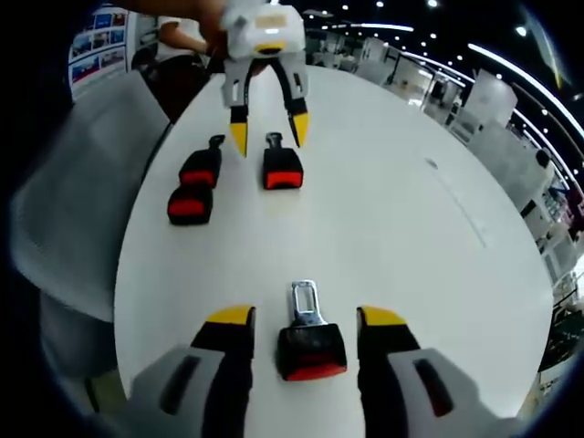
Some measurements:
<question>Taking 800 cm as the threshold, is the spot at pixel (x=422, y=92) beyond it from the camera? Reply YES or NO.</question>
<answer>NO</answer>
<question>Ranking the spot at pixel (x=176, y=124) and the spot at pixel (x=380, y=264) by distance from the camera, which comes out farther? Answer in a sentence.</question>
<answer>Out of the spot at pixel (x=176, y=124) and the spot at pixel (x=380, y=264), the one further from the camera is the spot at pixel (x=176, y=124).</answer>
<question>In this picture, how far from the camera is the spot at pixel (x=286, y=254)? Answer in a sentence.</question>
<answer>The image puts the spot at pixel (x=286, y=254) at a depth of 19.6 cm.</answer>
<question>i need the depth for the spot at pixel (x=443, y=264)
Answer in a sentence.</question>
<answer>From where the picture was taken, the spot at pixel (x=443, y=264) is about 21.1 cm away.</answer>
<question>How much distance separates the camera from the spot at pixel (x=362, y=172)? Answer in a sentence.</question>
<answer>From where the picture was taken, the spot at pixel (x=362, y=172) is about 30.1 cm away.</answer>
